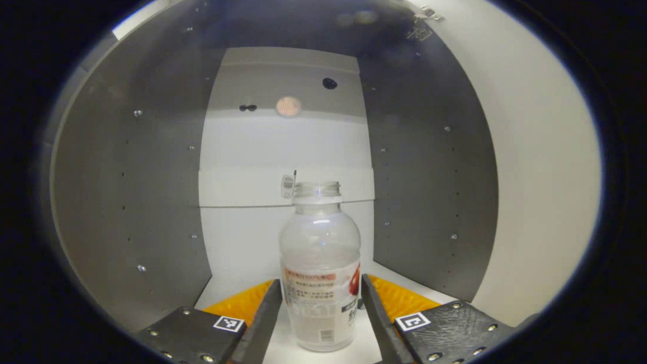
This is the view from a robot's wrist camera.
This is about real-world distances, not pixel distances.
1. how far the spot at 358,41 from the spot at 374,283
No need to be exact.
56 cm
2. Which is nearer to us in this shot, the spot at 374,283 or the spot at 224,142?
the spot at 374,283
3. Depth comparison between the spot at 465,193 and the spot at 315,78: which is farther?
the spot at 315,78
4. Which of the spot at 334,137 or the spot at 161,218 is the shorter distance from the camera?
the spot at 161,218
5. I want to know how far the spot at 358,41 is from the camera. No need to be exact.
36 cm
6. Please determine how far apart the spot at 465,193 and the spot at 161,218 are. No need to be exact.
38 cm
